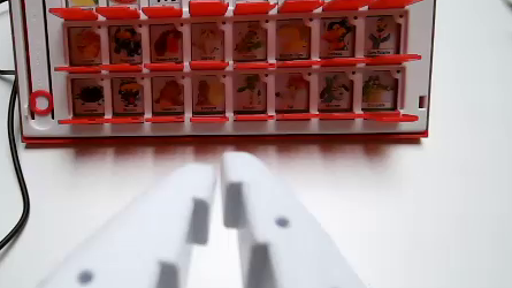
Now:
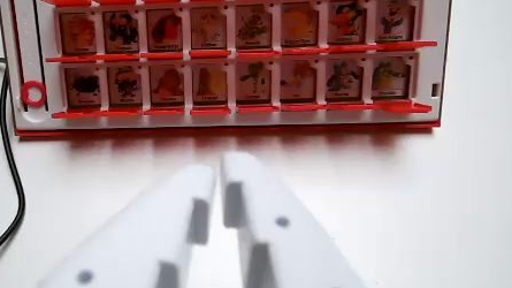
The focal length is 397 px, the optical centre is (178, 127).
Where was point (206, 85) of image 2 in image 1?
[205, 96]
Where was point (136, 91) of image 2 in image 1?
[138, 101]
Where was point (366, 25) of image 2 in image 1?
[355, 41]
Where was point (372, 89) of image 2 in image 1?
[362, 101]
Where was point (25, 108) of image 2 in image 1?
[32, 116]
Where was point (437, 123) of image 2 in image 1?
[425, 134]
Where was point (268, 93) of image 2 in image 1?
[264, 104]
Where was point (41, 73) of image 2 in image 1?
[49, 83]
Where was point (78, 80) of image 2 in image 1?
[84, 90]
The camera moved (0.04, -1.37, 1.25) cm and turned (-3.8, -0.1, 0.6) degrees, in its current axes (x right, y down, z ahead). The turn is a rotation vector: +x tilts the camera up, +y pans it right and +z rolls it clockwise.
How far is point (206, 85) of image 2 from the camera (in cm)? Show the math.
Same point in image 1: (205, 96)
Lens distortion: small
Without the rotation = (205, 96) rotated by (3.8, 0.1, -0.6) degrees = (205, 69)
Parallax in y = 69 - 85 = -16 px
Pixels from centre = 69 - 127 = -58 px
Depth = (focal length * move down - pixels from centre * move ahead) / parallax = (397 * (-1.37) - (-58) * 1.25) / (-16) = (-543.89 - (-72.5)) / (-16) = -471.39 / (-16) = 29.5 cm
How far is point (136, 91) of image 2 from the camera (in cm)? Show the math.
Same point in image 1: (138, 101)
Lens distortion: small
Without the rotation = (138, 101) rotated by (3.8, 0.1, -0.6) degrees = (138, 75)
Parallax in y = 75 - 91 = -16 px
Pixels from centre = 75 - 127 = -52 px
Depth = (focal length * move down - pixels from centre * move ahead) / parallax = (397 * (-1.37) - (-52) * 1.25) / (-16) = (-543.89 - (-65)) / (-16) = -478.89 / (-16) = 29.9 cm
